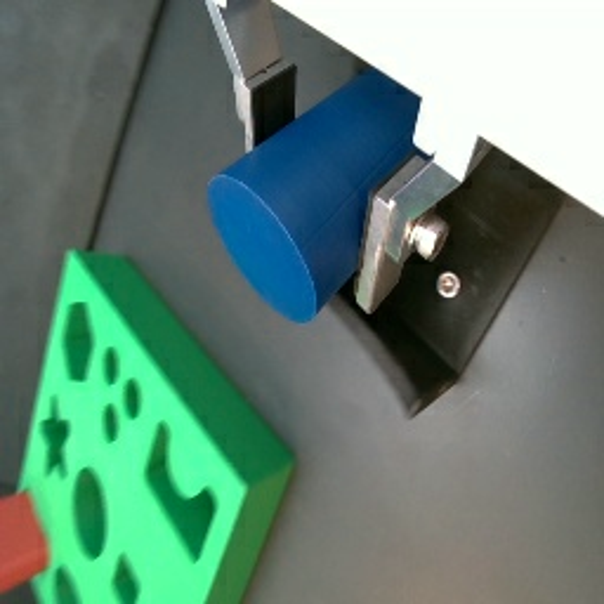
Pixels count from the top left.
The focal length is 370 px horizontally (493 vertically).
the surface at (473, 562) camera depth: 181mm
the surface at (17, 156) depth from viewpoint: 342mm
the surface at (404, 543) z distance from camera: 200mm
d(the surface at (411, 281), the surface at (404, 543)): 107mm
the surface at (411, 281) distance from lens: 193mm
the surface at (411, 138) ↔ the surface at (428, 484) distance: 132mm
